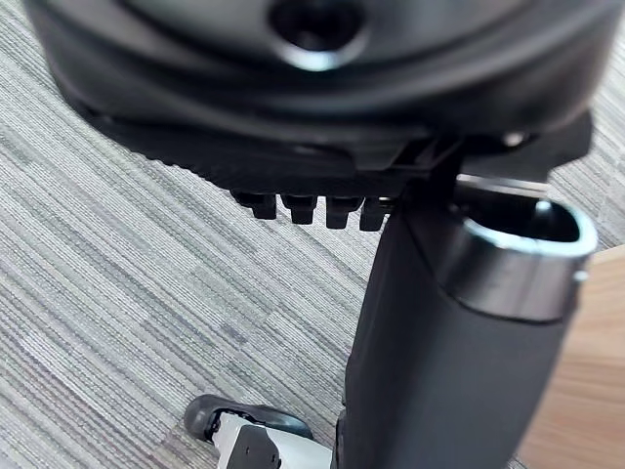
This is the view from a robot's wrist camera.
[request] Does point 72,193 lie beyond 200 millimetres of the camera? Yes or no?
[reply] Yes.
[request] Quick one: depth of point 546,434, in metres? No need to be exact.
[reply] About 0.37 metres from the camera.
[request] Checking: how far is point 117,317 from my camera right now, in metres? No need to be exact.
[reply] Maybe 0.46 metres.
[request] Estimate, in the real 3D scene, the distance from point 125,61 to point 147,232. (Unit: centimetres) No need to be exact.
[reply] 54 centimetres or so.
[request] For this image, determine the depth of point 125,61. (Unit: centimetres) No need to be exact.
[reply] Maybe 4 centimetres.
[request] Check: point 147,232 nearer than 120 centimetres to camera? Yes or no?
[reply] Yes.
